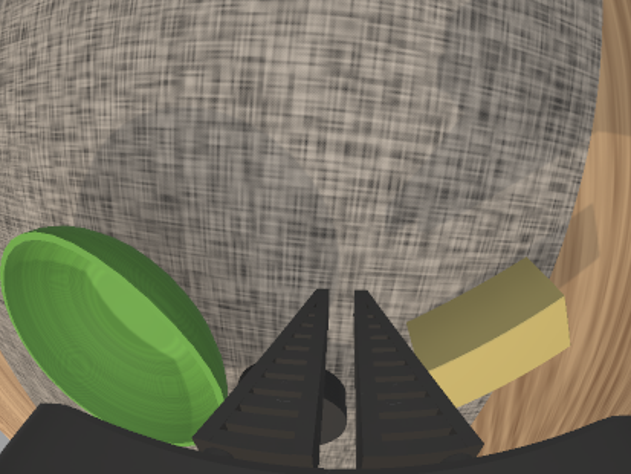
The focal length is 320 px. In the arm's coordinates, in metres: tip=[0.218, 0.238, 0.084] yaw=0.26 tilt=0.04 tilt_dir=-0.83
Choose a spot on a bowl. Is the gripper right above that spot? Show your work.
Bowl: pixel (113, 331)
Going straight down, the gripper lands at: (340, 264)
Offset right in the picture ≈ -0.124 m
Offset up in the picture ≈ -0.048 m
Picture right, in the arm's axes = (cos(yaw), sin(yaw)) = (cos(0.26), sin(0.26)) = (0.966, 0.257)
Picture up, in the arm's axes = (-sin(yaw), cos(yaw)) = (-0.257, 0.966)
Move = offset right · picture right + offset up · picture up = -0.124 · (0.966, 0.257) + (-0.048) · (-0.257, 0.966) = (-0.107, -0.078) m
Target = tip + move = (0.218, 0.238) + (-0.107, -0.078) = (0.111, 0.160) m
Length of the move = √((-0.107)² + (-0.078)²) = 0.132 m
Lined up (within 0.02 m)? 0.132 ≥ 0.02, so no
